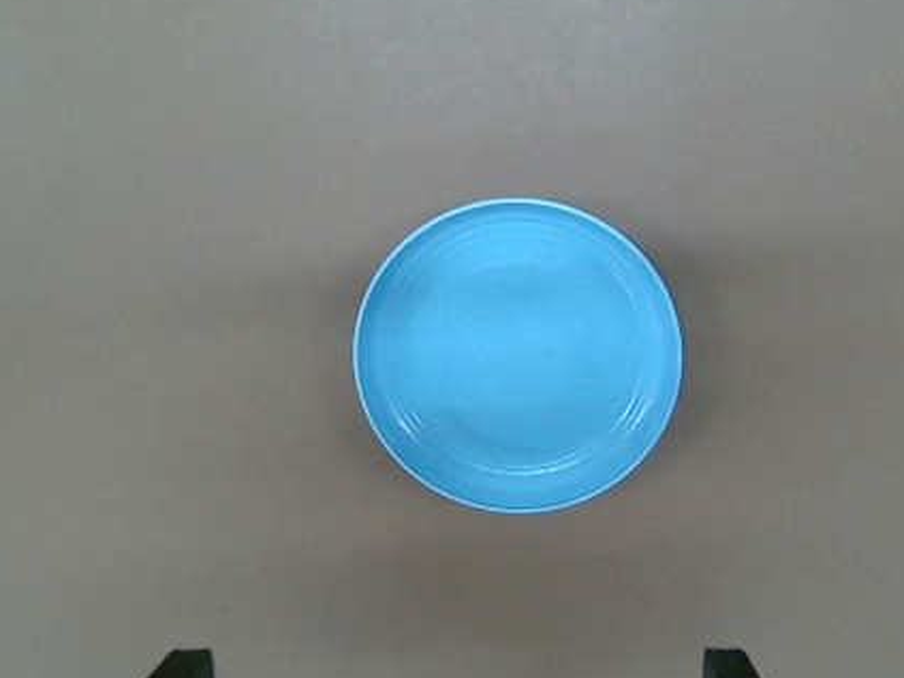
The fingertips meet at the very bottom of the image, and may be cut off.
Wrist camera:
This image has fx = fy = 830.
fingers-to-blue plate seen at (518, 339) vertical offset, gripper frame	4 cm up
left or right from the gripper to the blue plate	right
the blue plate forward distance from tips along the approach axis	36 cm
